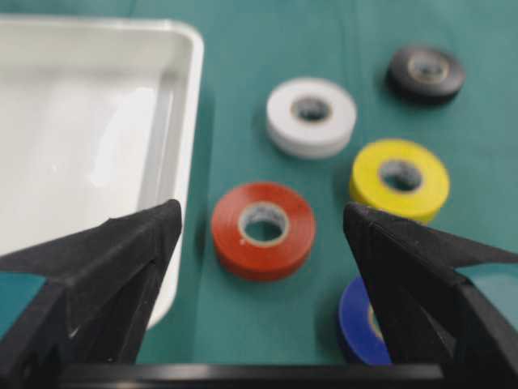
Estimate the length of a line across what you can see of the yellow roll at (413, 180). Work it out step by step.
Real size ≈ 7.5 cm
Edge pixels: (354, 162), (448, 192)
Size in pixels = √((448 − 354)² + (192 − 162)²) = 99 px
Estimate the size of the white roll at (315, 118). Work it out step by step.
Real size ≈ 7.5 cm
Edge pixels: (267, 118), (355, 118)
Size in pixels = 355 − 267 = 88 px
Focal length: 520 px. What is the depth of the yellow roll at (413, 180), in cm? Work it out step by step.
Distance = focal length × real size ÷ size in pixels = 520 × 7.5 ÷ 99 = 39.4 cm
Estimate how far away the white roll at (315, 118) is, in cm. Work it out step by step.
Distance = focal length × real size ÷ size in pixels = 520 × 7.5 ÷ 88 = 44.3 cm
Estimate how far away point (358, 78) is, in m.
0.500
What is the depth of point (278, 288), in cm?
36.1
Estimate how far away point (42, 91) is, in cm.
46.5
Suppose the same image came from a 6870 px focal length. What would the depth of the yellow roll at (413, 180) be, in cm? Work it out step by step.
Distance = focal length × real size ÷ size in pixels = 6870 × 7.5 ÷ 99 = 520.5 cm
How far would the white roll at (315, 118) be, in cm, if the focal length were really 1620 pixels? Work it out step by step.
Distance = focal length × real size ÷ size in pixels = 1620 × 7.5 ÷ 88 = 138.1 cm
